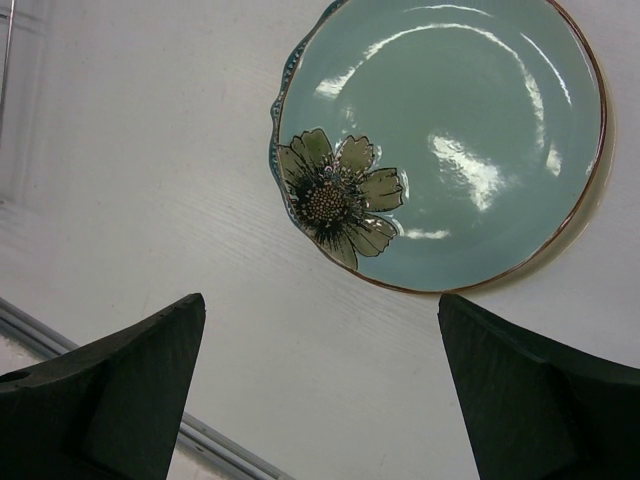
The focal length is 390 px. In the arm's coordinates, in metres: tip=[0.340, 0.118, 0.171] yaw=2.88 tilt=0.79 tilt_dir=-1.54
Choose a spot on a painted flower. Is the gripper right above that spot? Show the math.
Painted flower: pixel (336, 194)
Going straight down, the gripper lands at: (372, 260)
Gap right in the picture ~ -0.026 m
Gap up in the picture ~ 0.045 m
Picture right, in the arm's axes = (cos(yaw), sin(yaw)) = (cos(2.88), sin(2.88)) = (-0.966, 0.259)
Picture up, in the arm's axes = (-sin(yaw), cos(yaw)) = (-0.259, -0.966)
Move = gap right * picture right + gap up * picture up = -0.026 * (-0.966, 0.259) + 0.045 * (-0.259, -0.966) = (0.013, -0.050) m
Target = tip + move = (0.340, 0.118) + (0.013, -0.050) = (0.353, 0.068) m
Distance to move = sqrt(0.013**2 + (-0.050)**2) = 0.052 m
Lined up (within 0.02 m)? 0.052 >= 0.02, so no
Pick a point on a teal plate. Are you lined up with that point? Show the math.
Teal plate: pixel (441, 127)
Going straight down, the gripper lands at: (372, 260)
Gap right in the picture ~ 0.043 m
Gap up in the picture ~ 0.086 m
Picture right, in the arm's axes = (cos(yaw), sin(yaw)) = (cos(2.88), sin(2.88)) = (-0.966, 0.259)
Picture up, in the arm's axes = (-sin(yaw), cos(yaw)) = (-0.259, -0.966)
Move = gap right * picture right + gap up * picture up = 0.043 * (-0.966, 0.259) + 0.086 * (-0.259, -0.966) = (-0.064, -0.072) m
Target = tip + move = (0.340, 0.118) + (-0.064, -0.072) = (0.276, 0.046) m
Distance to move = sqrt((-0.064)**2 + (-0.072)**2) = 0.096 m
Lined up (within 0.02 m)? 0.096 >= 0.02, so no
